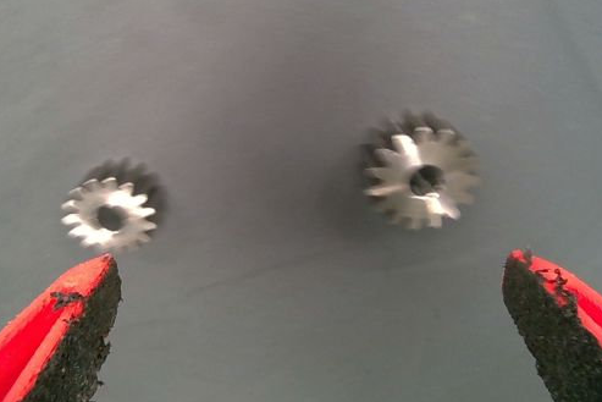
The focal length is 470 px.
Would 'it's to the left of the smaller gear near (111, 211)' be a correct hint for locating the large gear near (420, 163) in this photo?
no
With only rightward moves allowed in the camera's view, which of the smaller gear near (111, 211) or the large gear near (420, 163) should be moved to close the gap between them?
the smaller gear
